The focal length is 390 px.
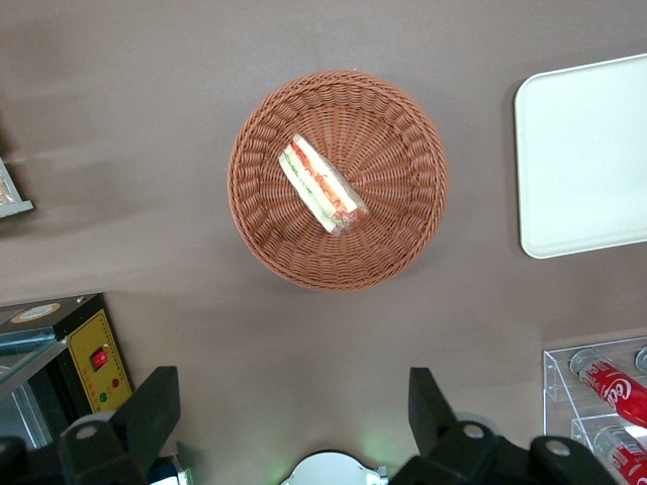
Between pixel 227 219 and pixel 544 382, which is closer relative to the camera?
pixel 227 219

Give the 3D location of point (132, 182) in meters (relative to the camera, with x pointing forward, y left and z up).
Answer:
(0.574, 0.284, 0.096)

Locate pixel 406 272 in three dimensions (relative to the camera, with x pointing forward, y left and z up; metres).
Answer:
(0.612, -0.126, -0.038)

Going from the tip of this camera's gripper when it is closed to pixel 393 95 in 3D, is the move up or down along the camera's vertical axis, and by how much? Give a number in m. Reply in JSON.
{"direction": "up", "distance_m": 0.241}

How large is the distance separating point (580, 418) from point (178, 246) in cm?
73.7

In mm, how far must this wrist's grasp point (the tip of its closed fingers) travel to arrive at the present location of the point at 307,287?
398

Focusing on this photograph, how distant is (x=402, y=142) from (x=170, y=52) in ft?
1.112

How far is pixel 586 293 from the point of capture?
0.622 m

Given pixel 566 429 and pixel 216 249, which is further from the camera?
pixel 566 429

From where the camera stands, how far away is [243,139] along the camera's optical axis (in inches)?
19.76

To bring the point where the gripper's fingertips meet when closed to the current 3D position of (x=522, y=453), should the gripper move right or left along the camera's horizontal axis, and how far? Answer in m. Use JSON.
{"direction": "right", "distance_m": 0.064}

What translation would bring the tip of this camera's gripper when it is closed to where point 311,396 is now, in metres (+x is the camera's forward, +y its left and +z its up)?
(0.512, 0.013, -0.204)

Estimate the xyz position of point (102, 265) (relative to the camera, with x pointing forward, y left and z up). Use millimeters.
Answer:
(610, 350, -27)

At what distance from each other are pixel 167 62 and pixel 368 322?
48.2 centimetres

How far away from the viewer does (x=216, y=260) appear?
60.7 cm

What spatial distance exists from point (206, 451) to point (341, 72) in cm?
67.0

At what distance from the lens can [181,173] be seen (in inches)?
22.47

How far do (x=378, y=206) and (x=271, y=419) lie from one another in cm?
41.9

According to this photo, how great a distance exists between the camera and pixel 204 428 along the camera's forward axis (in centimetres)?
69.4

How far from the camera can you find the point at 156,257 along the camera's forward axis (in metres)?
0.606

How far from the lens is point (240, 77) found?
535 mm

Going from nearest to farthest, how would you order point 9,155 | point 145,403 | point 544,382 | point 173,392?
point 145,403 → point 173,392 → point 9,155 → point 544,382

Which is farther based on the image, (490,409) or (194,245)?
(490,409)

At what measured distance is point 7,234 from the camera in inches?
23.51

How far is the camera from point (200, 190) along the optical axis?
22.72 inches

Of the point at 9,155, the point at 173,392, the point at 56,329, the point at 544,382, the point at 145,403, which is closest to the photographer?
the point at 145,403

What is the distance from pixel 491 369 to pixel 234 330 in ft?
1.433
